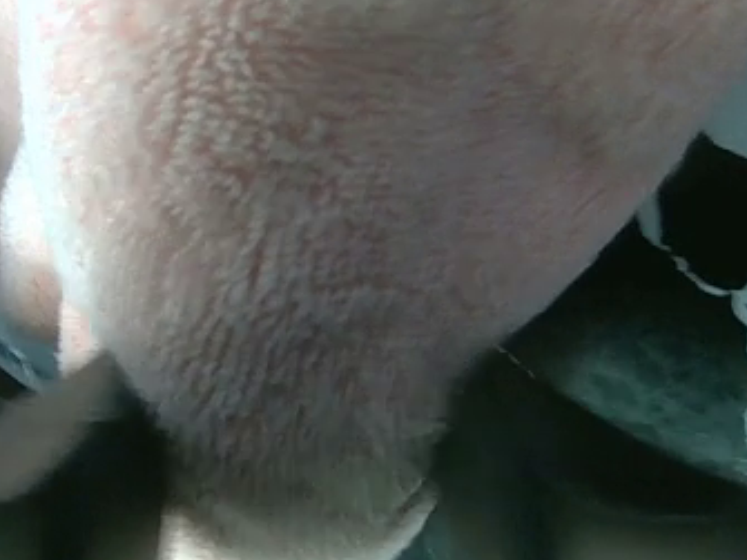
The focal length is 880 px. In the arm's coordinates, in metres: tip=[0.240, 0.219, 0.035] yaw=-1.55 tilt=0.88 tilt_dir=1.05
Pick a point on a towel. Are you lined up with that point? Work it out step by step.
Towel: at (275, 7)
Spot straight below the gripper: (401, 260)
Error right in the image ≈ 0.028 m (measured parallel to the ground, though from here the point appears left of the landing spot)
Error up in the image ≈ 0.063 m
Image right, in the arm's axes = (cos(yaw), sin(yaw)) = (cos(-1.55), sin(-1.55)) = (0.021, -1.000)
Image up, in the arm's axes = (-sin(yaw), cos(yaw)) = (1.000, 0.021)
Move = error right · image right + error up · image up = 0.028 · (0.021, -1.000) + 0.063 · (1.000, 0.021) = (0.064, -0.027) m
Target = tip + move = (0.240, 0.219) + (0.064, -0.027) = (0.304, 0.192) m
Length of the move = √(0.064² + (-0.027)²) = 0.069 m
Lined up (within 0.02 m)? 0.069 ≥ 0.02, so no
